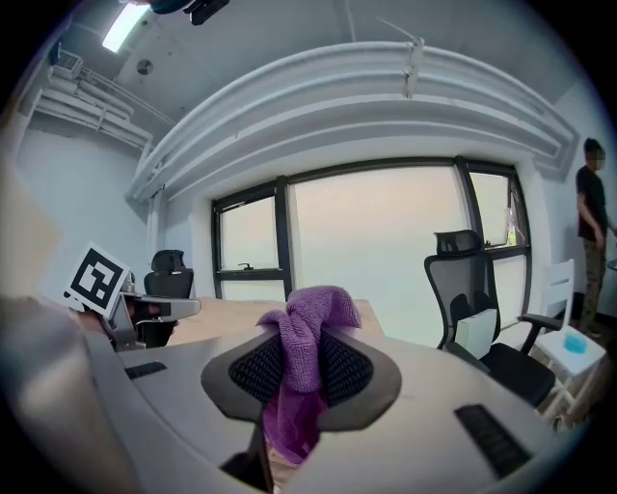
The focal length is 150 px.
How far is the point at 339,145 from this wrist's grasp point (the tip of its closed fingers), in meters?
1.096

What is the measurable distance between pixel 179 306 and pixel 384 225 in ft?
4.012

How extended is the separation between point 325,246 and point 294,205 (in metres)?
0.468

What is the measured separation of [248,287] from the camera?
138.7 centimetres

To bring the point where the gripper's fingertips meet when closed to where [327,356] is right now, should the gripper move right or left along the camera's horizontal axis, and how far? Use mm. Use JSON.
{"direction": "right", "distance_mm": 20}

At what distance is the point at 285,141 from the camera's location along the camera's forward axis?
36.81 inches

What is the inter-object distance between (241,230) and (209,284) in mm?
681

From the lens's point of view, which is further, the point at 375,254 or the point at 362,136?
the point at 375,254

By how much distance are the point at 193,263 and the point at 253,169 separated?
1.054m

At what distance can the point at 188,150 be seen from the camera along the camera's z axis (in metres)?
0.849

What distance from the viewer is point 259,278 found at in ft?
4.312

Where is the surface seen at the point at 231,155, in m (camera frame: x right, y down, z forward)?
(-0.667, -0.867, 1.066)

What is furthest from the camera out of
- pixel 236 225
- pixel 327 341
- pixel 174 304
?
pixel 236 225

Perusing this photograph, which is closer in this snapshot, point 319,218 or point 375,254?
point 375,254

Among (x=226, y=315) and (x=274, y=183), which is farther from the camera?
(x=274, y=183)

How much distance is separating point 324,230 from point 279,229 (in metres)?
0.385

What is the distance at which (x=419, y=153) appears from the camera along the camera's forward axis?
85.9 centimetres

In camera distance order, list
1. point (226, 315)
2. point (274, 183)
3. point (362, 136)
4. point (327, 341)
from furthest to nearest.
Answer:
point (274, 183) → point (362, 136) → point (226, 315) → point (327, 341)

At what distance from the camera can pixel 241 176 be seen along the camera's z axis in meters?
1.106

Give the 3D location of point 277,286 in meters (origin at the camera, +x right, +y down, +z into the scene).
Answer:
(-0.271, 0.299, 1.291)

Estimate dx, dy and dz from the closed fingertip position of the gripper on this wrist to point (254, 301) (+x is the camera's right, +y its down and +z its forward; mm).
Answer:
(-364, 286, 854)

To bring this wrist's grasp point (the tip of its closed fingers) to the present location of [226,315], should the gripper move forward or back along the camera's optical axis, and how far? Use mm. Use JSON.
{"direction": "forward", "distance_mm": 577}

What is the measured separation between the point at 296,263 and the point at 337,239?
16.49 inches

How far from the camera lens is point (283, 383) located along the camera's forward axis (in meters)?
0.083

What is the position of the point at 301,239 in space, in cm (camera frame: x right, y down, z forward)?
(-5.0, -11.8, 126.8)

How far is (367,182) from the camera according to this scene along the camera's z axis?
1081 mm

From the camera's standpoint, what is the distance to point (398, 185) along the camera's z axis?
1.003 meters
